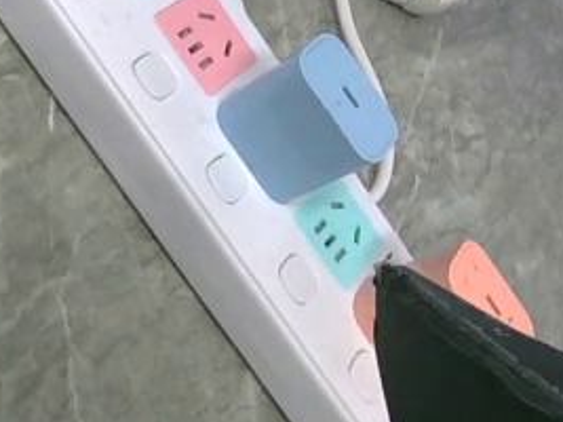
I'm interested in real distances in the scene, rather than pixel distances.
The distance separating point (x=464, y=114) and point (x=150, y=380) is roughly 10.1 in.
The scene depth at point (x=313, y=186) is 10.9 in.
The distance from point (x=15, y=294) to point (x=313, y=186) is 4.0 in.
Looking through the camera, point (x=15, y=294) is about 9.5 in away.
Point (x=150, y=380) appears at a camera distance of 10.5 in.
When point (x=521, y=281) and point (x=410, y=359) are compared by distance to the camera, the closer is point (x=410, y=359).
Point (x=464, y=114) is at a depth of 17.9 in.
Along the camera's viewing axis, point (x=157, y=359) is 10.6 in out.
